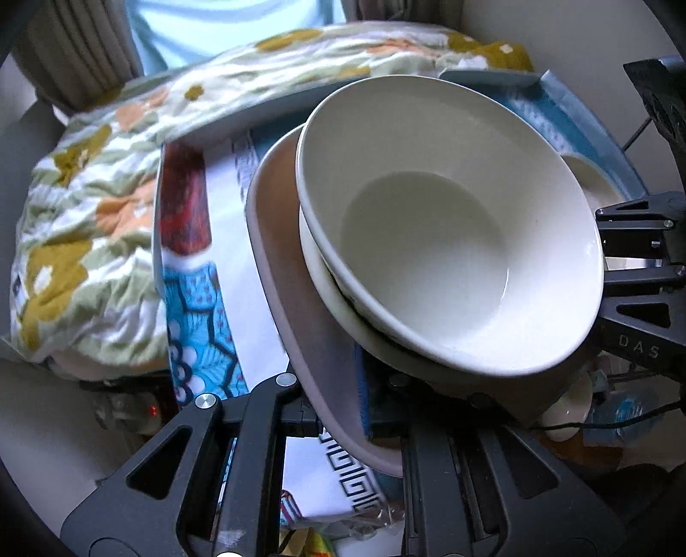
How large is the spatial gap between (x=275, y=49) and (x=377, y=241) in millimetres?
992

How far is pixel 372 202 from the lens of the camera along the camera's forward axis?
119 millimetres

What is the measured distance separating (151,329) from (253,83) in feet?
2.339

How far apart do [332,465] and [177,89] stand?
39.68 inches

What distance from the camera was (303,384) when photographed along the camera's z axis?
7.4 centimetres

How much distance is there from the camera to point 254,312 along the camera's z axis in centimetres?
19.5

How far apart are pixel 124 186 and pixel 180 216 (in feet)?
1.719

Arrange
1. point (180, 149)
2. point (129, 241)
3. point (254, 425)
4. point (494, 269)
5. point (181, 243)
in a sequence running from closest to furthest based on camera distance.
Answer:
point (254, 425), point (494, 269), point (181, 243), point (180, 149), point (129, 241)

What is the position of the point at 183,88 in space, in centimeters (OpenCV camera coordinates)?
(-52.2, -57.5, 60.1)

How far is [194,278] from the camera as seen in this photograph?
0.208m

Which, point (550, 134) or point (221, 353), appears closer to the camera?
point (221, 353)

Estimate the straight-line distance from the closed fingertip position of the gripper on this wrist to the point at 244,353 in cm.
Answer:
9.7

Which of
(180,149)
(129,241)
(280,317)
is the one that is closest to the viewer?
(280,317)

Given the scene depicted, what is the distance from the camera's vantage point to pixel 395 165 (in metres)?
0.123

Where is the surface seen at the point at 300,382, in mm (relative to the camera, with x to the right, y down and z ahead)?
(-14, 38, 78)

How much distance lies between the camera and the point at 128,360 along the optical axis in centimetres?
34.0

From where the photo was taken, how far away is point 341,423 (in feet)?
0.226

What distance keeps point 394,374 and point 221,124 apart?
307 mm

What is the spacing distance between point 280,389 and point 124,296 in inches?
18.69

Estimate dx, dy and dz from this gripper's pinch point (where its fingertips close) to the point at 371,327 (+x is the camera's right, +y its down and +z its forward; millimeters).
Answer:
(8, -17, -58)

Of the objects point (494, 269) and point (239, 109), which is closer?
point (494, 269)

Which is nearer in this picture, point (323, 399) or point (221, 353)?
point (323, 399)

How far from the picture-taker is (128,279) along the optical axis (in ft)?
1.225

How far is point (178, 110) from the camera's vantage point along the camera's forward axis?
59.3 cm

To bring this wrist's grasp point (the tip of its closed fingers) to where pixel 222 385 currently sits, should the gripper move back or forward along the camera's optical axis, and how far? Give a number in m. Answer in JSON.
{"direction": "forward", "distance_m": 0.042}

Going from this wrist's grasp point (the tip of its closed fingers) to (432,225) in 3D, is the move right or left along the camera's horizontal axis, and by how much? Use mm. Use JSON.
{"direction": "right", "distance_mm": 44}

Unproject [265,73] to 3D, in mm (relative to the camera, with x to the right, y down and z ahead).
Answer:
(-247, -601, 648)
